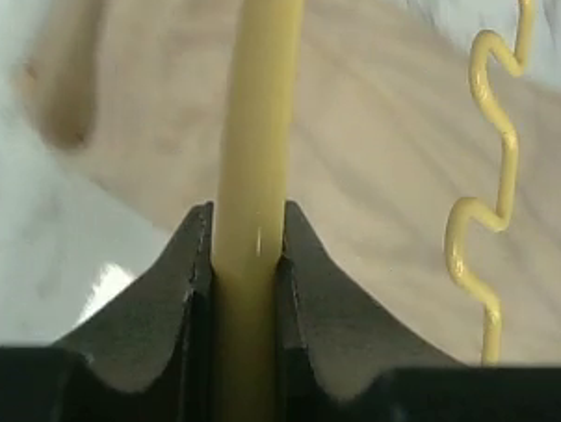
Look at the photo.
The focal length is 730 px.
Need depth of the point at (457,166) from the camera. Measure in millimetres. 437 millimetres
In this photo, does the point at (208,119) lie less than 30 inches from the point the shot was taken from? Yes
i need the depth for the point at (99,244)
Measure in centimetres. 35.3 centimetres
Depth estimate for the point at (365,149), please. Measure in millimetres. 402 millimetres
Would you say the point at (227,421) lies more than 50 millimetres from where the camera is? Yes
